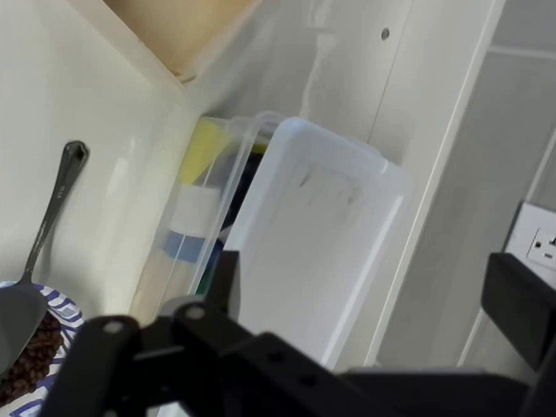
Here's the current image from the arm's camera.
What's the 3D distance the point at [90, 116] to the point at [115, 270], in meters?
0.148 meters.

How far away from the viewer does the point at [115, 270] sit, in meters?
0.432 meters.

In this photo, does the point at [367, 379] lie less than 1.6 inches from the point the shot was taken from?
No.

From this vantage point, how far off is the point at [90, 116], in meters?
0.368 meters.

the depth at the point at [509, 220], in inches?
18.8 inches.

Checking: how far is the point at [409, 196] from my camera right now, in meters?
0.471 meters.

